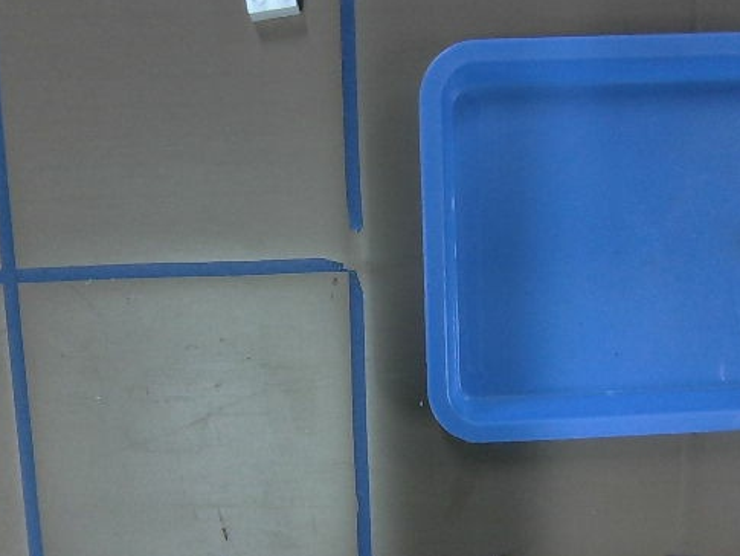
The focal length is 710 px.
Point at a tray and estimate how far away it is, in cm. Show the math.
Position in the image: (653, 203)
Edge pixels: (648, 35), (658, 432)
Span in pixels = √((658 - 648)² + (432 - 35)²) = 397 px
Physical span ≈ 25.7 cm
Distance from the camera = focal length · physical span / span in pixels = 710 · 25.7 / 397 = 46.0 cm
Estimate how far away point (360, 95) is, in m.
0.48
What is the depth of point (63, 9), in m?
0.47
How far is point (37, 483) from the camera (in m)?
0.51
